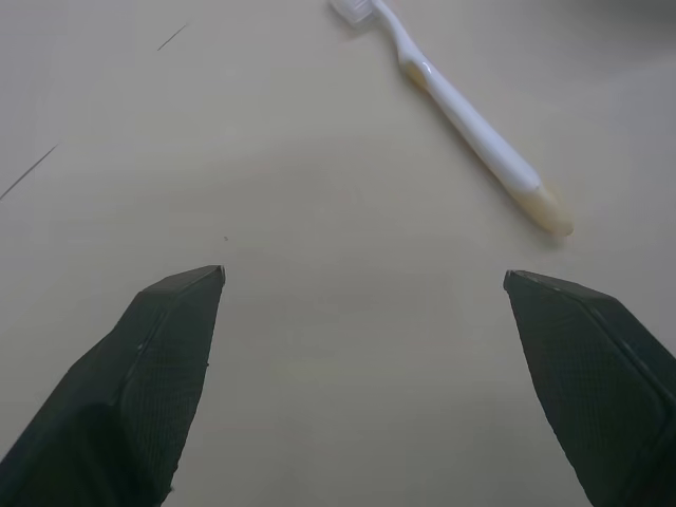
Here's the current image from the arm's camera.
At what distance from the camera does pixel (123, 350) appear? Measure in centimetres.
roughly 6.1 centimetres
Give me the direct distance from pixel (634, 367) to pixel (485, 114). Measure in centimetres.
roughly 13.5 centimetres
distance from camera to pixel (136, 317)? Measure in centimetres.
roughly 6.8 centimetres
